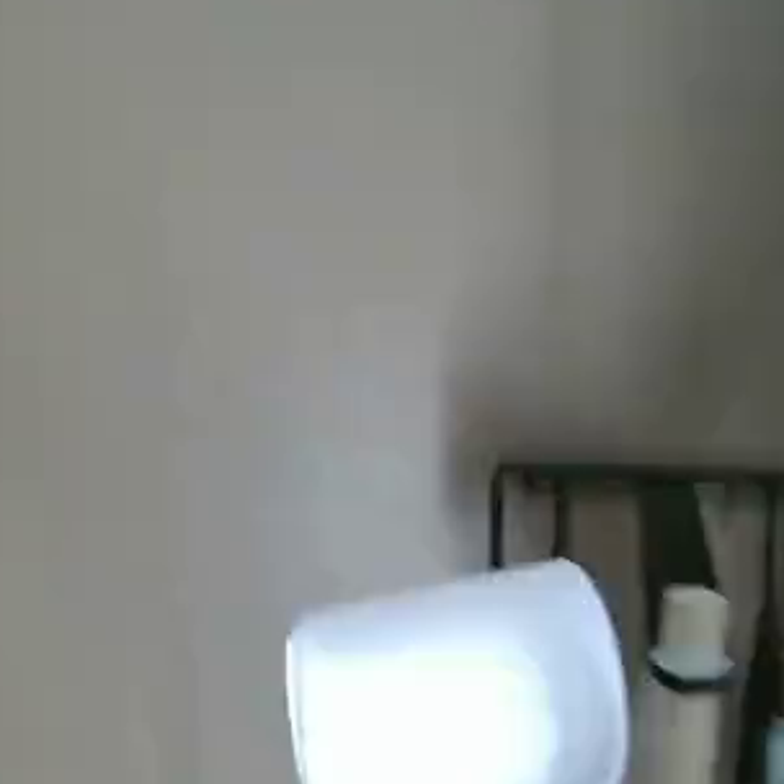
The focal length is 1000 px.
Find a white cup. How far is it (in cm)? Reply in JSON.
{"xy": [462, 700], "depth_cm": 26.7}
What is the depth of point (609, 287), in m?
0.379
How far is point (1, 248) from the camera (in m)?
0.436
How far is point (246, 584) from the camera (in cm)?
45.1
